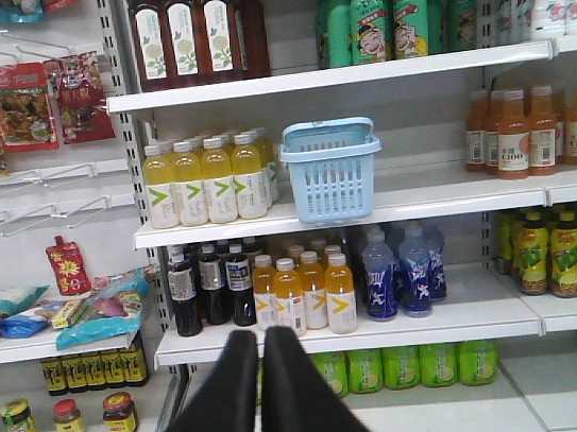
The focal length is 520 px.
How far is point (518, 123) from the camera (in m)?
1.169
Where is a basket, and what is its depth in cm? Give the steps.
Position in the image: (328, 173)
Edges: (289, 175), (373, 167)
Size in pixels = √((373 − 289)² + (175 − 167)²) = 84 px
Actual size ≈ 16.4 cm
Distance from the camera = focal length × actual size / size in pixels = 520 × 16.4 / 84 = 101.5 cm
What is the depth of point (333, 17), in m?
1.093
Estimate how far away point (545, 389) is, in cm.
132.6
